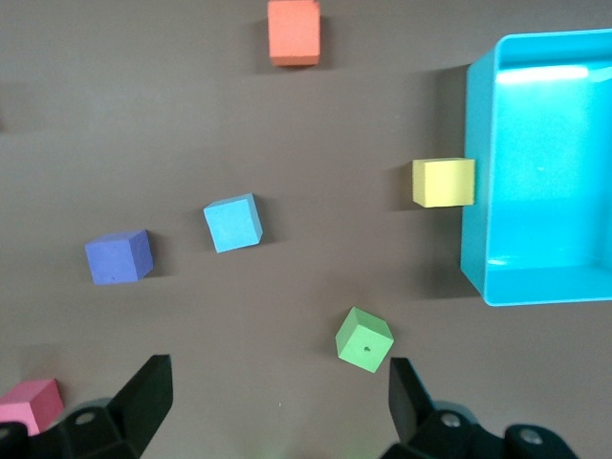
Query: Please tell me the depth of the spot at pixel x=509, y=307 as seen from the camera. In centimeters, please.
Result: 58.3
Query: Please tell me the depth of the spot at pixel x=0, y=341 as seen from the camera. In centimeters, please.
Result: 59.4
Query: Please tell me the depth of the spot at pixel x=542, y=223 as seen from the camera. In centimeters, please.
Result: 55.0
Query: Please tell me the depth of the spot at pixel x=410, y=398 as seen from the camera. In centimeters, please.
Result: 11.7
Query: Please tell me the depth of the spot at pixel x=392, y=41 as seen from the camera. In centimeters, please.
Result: 49.2
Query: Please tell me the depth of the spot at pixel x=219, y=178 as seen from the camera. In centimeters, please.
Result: 53.4
